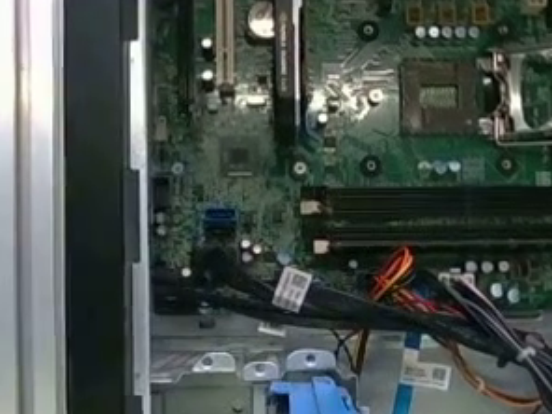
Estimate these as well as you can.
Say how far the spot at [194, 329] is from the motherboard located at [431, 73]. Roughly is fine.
around 0.19m
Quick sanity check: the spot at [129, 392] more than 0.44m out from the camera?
no
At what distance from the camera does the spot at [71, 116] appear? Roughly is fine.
around 0.25m
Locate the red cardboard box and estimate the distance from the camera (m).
I can't see the red cardboard box here.
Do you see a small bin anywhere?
no
